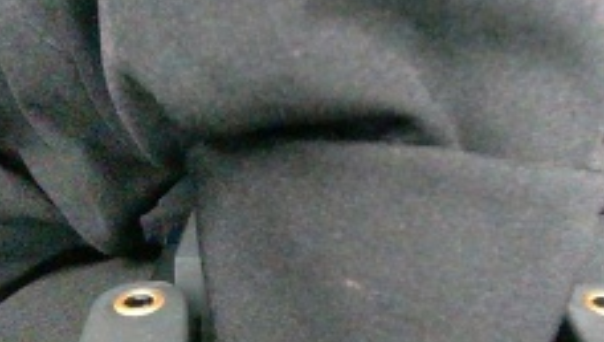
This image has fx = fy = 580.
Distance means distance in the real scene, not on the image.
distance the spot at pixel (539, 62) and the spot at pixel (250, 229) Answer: 3.8 cm
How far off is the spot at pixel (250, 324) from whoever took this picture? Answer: 6.9 cm
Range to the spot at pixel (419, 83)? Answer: 6.4 cm
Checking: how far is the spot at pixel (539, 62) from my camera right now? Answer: 6.4 cm
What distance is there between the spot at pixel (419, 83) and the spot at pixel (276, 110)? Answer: 1.6 cm
